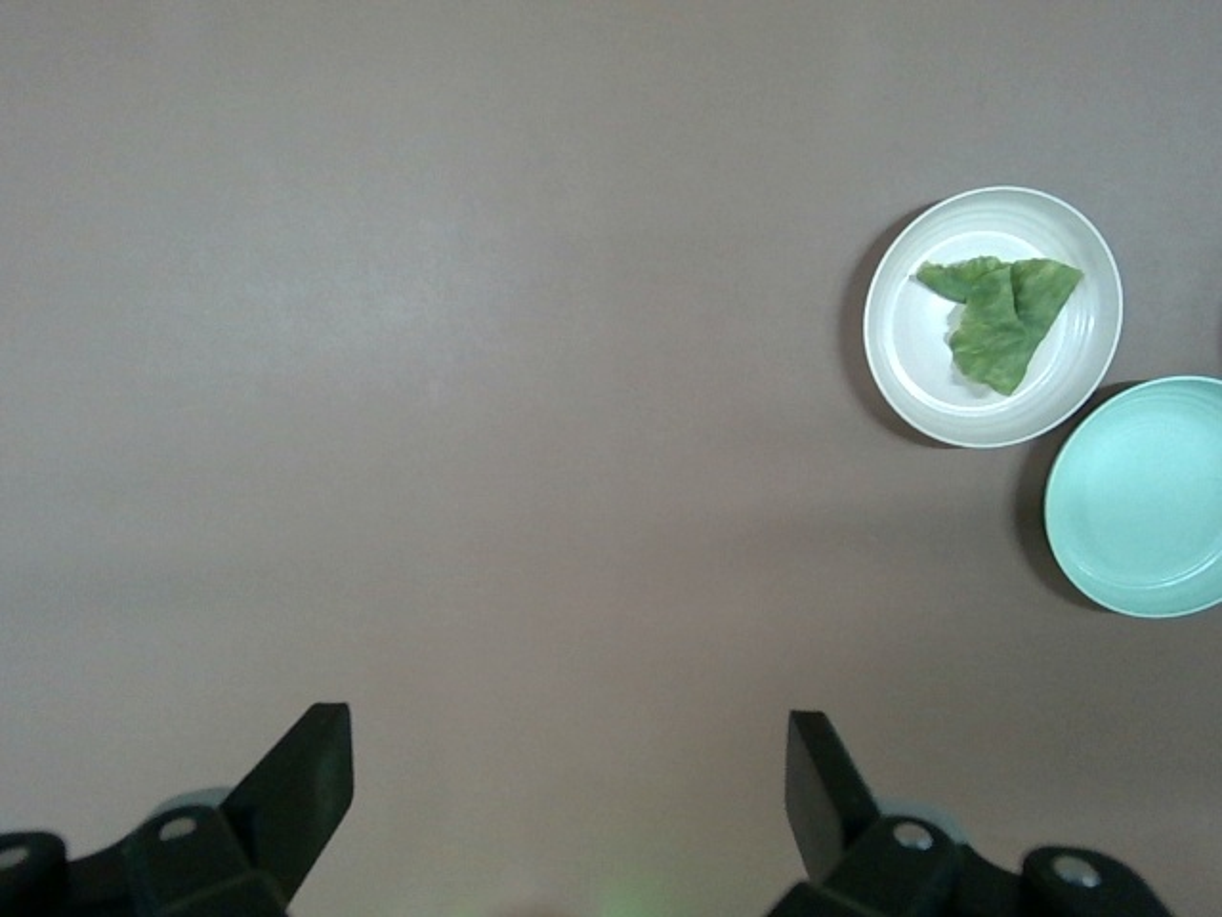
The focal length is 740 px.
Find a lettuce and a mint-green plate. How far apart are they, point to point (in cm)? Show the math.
Lettuce: at (1012, 300), depth ≈ 56.6 cm
Mint-green plate: at (1135, 482), depth ≈ 60.4 cm
Offset in the image plane ≈ 18.6 cm
Depth offset = 60.4 - 56.6 = 3.8 cm
Straight-line distance = √(offset in the image plane² + depth offset²) = √(18.6² + 3.8²) = 19.0 cm
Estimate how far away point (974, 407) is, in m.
0.593
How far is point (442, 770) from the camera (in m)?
0.666
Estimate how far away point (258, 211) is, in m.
0.585
